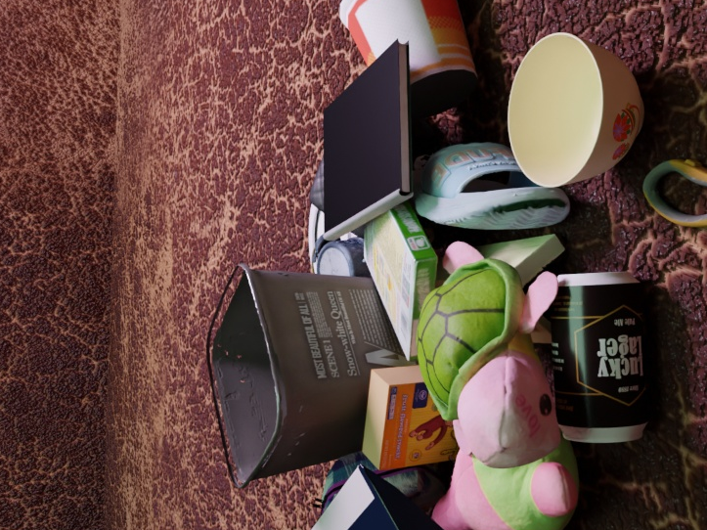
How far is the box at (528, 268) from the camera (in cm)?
86.5
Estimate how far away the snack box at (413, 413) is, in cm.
89.0
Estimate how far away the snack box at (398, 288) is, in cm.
90.2
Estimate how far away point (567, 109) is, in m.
0.673
